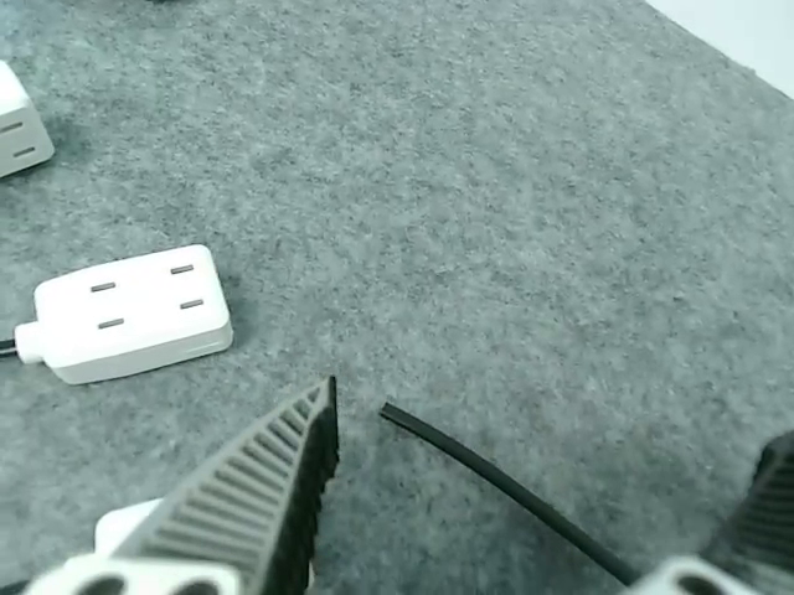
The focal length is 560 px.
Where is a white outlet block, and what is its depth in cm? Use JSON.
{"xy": [130, 314], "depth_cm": 15.9}
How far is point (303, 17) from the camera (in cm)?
27.0
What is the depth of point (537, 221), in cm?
24.9
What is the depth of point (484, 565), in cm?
17.2
